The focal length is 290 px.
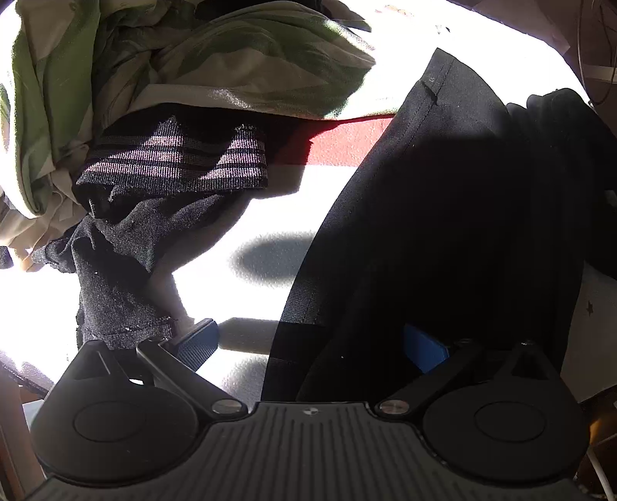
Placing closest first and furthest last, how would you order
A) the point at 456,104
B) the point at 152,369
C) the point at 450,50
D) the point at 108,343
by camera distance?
the point at 152,369 < the point at 108,343 < the point at 456,104 < the point at 450,50

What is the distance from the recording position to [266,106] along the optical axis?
0.16 metres

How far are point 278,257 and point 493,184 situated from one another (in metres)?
0.14

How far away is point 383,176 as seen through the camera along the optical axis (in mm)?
162

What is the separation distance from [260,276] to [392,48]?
0.23 meters

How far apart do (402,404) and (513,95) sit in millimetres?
300

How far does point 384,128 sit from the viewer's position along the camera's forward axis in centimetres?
18.0

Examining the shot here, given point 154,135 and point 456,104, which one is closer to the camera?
point 154,135

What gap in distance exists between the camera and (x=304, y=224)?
0.533 feet

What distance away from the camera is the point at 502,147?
0.15 metres

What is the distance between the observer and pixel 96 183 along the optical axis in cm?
12.6

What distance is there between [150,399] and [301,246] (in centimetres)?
11.6

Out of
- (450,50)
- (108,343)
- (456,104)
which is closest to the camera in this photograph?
(108,343)

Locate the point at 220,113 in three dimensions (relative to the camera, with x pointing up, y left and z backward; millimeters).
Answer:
(83, 52, -148)

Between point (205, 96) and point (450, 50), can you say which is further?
point (450, 50)

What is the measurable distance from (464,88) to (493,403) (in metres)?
0.23

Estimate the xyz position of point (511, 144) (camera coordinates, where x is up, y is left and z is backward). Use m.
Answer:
(0.074, -0.136, -0.148)

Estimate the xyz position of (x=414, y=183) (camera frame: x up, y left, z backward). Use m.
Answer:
(0.041, -0.060, -0.155)

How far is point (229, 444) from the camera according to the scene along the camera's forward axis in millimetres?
47

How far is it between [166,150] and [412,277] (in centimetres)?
14.7

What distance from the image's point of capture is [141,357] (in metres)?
0.08

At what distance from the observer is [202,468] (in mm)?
39
